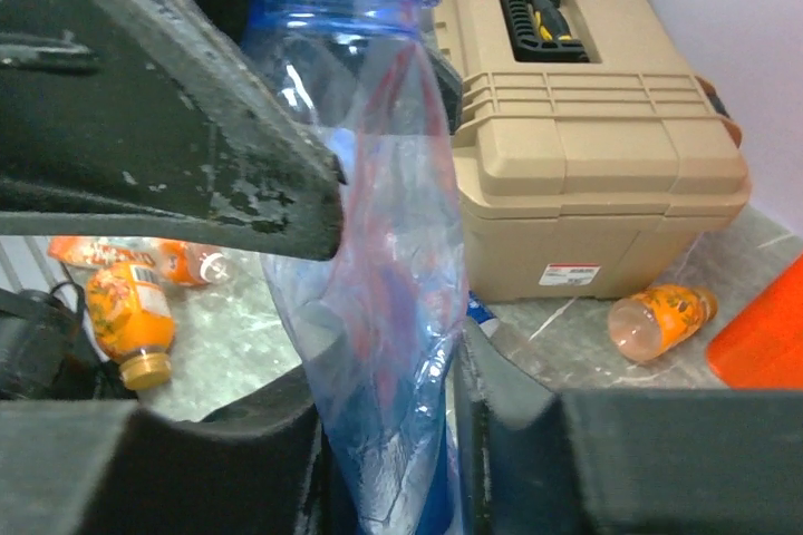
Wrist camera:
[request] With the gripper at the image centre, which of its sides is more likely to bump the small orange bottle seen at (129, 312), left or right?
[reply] Left
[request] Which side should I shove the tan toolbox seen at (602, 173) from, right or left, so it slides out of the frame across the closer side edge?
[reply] Left
